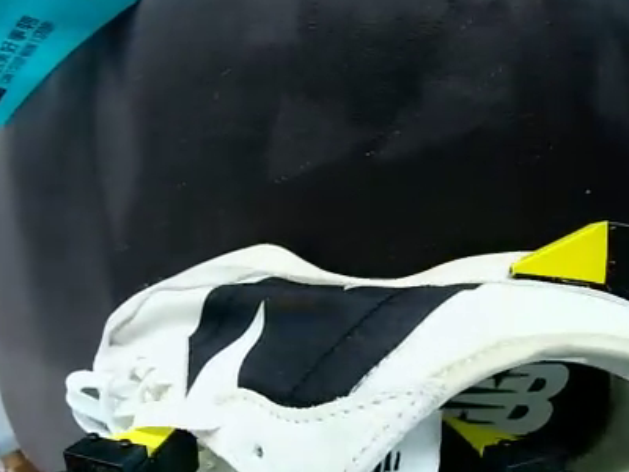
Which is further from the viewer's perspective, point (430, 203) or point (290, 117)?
point (290, 117)

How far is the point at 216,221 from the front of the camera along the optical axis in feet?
0.610

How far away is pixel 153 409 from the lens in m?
0.084

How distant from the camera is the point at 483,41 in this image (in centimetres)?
13.6

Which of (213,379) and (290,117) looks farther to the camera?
(290,117)

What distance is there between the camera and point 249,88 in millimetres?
180

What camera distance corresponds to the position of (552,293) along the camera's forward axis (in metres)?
0.070

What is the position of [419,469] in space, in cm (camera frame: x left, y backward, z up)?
(-2.7, -6.6, -5.8)

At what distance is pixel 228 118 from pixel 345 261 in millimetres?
107

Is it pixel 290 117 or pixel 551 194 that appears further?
pixel 290 117

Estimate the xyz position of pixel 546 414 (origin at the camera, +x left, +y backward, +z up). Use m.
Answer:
(-0.088, -0.088, -0.062)

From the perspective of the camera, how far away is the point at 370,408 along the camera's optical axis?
0.060 m

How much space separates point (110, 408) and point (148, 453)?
4.4 cm

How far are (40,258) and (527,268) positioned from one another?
1.344 ft

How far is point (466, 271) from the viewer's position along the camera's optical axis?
0.122 metres

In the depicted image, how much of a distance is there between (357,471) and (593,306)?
0.071 m

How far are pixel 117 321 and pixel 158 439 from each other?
0.338ft

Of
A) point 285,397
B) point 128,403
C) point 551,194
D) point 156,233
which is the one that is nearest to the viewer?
point 285,397

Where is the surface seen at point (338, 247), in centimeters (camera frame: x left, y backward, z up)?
(-1.2, -16.2, -0.6)

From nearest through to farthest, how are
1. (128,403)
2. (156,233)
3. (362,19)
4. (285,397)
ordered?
(285,397)
(128,403)
(362,19)
(156,233)

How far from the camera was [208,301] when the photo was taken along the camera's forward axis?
0.113 metres

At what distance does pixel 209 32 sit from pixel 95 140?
132 mm

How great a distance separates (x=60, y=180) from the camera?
0.253 m
